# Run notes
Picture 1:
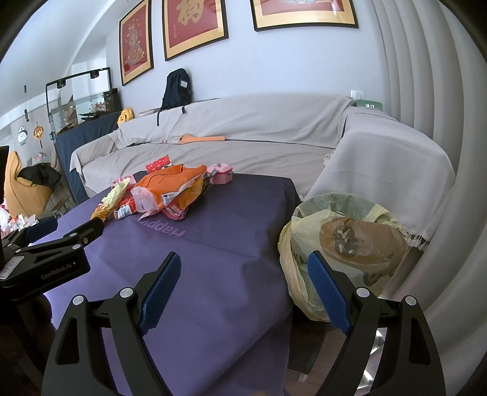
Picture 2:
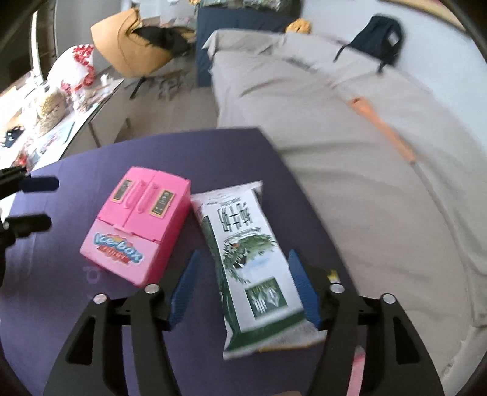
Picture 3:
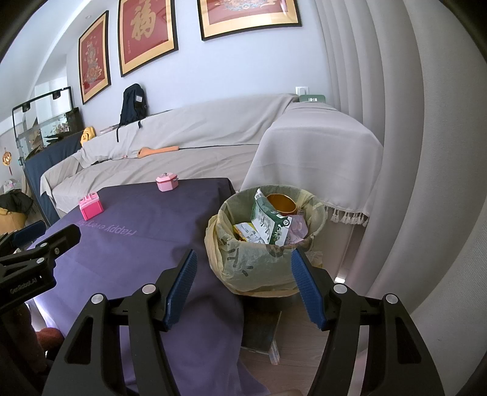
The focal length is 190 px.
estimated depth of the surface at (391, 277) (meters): 0.24
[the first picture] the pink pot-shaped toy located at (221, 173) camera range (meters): 0.47
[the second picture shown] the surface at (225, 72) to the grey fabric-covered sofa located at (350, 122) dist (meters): 0.66
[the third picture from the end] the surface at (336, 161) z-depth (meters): 0.36
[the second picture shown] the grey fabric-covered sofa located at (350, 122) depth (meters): 0.52
